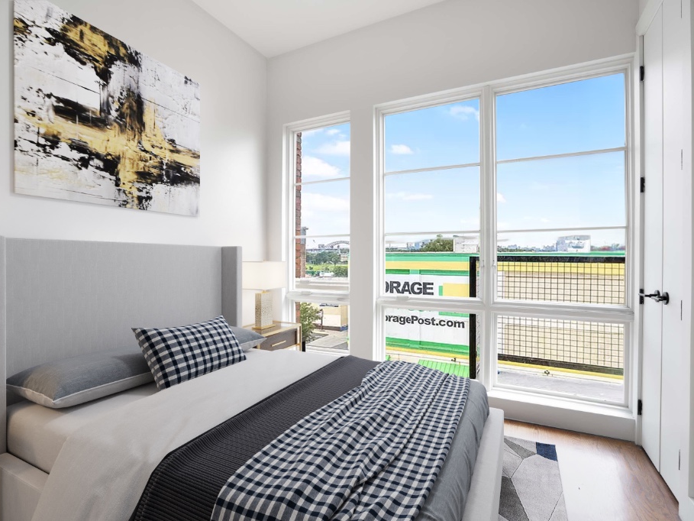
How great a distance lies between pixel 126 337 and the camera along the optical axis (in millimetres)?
2230

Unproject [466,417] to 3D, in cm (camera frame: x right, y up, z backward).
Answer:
(50, -66, -161)

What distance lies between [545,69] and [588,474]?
2.60 m

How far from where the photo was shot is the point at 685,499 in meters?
1.70

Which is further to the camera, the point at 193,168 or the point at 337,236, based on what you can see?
the point at 337,236

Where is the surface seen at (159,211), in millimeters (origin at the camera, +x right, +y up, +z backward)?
(-1289, 334, -2579)

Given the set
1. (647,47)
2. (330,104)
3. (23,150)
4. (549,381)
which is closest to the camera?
(23,150)

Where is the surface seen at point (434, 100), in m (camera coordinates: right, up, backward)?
(0.73, 1.33, -3.18)

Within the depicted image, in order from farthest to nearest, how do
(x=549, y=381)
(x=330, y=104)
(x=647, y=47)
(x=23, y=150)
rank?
1. (x=330, y=104)
2. (x=549, y=381)
3. (x=647, y=47)
4. (x=23, y=150)

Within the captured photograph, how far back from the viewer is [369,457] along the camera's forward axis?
3.77 feet

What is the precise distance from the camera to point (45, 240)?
1.85 m

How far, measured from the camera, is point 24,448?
1.55 m

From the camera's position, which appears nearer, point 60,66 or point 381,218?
point 60,66

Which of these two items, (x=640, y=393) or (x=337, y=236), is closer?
(x=640, y=393)

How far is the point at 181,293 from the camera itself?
2.60m

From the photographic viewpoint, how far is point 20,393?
165 cm

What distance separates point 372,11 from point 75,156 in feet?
8.14

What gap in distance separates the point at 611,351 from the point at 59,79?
381 cm

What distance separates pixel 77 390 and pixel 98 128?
4.83 feet

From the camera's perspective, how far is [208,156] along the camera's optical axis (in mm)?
3016

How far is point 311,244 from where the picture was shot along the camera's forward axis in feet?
12.2

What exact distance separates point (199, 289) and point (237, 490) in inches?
77.5

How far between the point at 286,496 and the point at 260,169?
315cm
